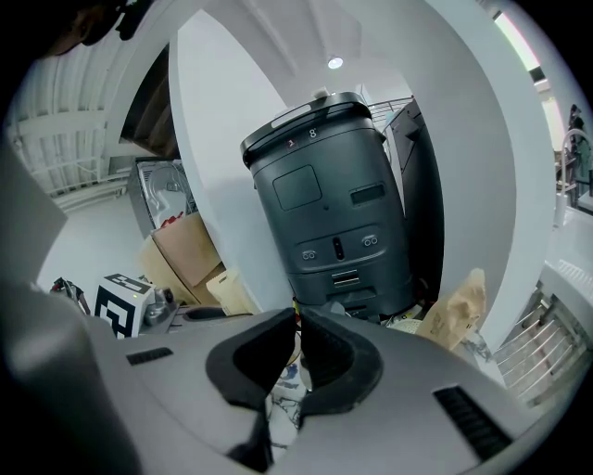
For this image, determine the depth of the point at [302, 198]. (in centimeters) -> 46.8 centimeters from the camera.
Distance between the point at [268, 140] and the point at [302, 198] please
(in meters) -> It comes to 0.230 meters.
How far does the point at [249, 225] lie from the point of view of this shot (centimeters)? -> The depth is 67.8 centimeters.
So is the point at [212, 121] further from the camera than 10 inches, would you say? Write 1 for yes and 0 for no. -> 1
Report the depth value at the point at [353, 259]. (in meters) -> Maybe 0.492 meters.
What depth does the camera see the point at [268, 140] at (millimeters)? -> It's roughly 401 millimeters from the lens.
